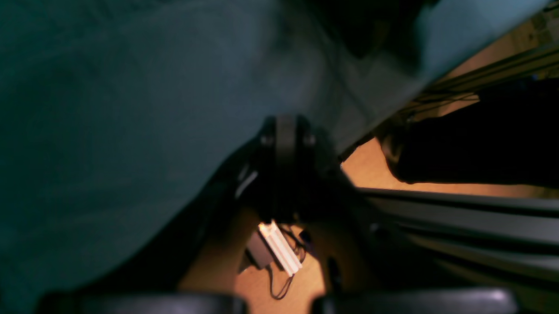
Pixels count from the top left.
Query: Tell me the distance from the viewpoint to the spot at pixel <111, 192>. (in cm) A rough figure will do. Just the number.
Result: 18
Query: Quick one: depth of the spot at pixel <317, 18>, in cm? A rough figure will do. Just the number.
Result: 24
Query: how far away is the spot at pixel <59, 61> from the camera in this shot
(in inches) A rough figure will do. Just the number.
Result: 7
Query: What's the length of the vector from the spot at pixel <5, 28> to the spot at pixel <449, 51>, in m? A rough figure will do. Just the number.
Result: 0.42
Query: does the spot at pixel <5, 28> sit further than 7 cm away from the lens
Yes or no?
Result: yes
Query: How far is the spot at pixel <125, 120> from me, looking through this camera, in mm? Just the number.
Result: 188
